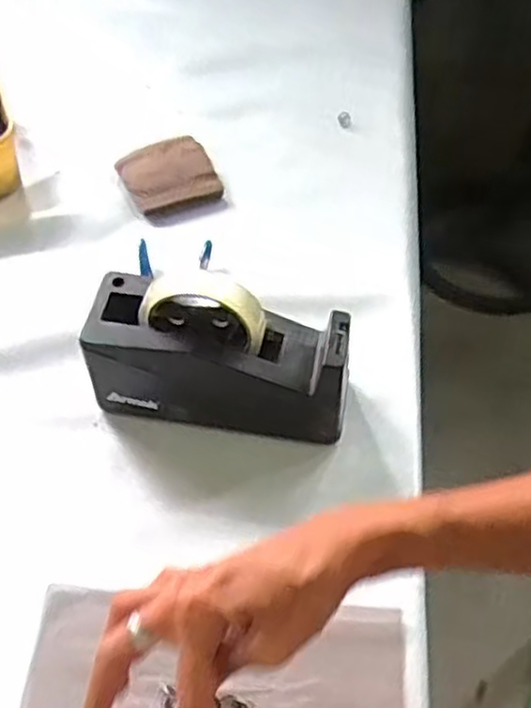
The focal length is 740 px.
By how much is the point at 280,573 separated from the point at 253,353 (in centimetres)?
26.6

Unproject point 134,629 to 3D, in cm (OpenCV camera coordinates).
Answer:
(-6.2, 13.0, 33.6)

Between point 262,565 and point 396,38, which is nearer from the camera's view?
point 262,565

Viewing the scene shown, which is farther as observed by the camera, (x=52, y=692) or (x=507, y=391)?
(x=507, y=391)

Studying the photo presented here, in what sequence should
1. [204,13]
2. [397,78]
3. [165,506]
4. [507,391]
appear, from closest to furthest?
[165,506] → [397,78] → [204,13] → [507,391]

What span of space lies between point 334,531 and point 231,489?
0.252 meters

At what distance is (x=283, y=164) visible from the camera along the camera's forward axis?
86.9 cm

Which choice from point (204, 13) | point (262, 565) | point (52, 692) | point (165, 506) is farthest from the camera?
point (204, 13)

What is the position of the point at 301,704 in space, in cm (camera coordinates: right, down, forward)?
(2.4, 23.0, 46.4)

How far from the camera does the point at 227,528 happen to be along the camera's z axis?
55.7 cm

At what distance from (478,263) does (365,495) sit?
60.24 inches

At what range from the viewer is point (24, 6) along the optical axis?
106.2 cm

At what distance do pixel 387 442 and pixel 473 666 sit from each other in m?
0.862

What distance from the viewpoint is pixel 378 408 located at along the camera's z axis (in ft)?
2.052

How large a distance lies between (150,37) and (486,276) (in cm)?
119.4

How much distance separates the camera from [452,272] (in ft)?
6.492

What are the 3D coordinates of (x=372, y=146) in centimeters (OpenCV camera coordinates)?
(12.2, -23.4, 88.0)

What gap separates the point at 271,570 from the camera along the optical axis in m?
0.323

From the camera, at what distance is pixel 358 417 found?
2.030 feet

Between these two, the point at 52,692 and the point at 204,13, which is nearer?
the point at 52,692

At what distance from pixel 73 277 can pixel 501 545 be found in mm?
526

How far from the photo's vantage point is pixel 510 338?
185.9 cm

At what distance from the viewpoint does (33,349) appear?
0.662 metres
